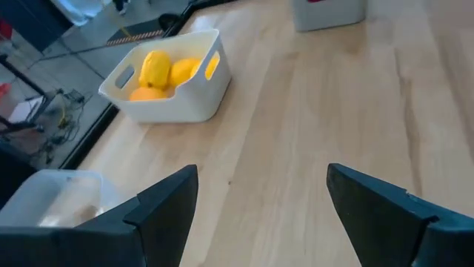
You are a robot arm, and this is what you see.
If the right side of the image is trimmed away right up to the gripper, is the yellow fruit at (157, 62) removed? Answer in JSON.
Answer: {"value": "no"}
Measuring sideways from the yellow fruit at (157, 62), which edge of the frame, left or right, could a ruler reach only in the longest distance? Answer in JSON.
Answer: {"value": "right"}
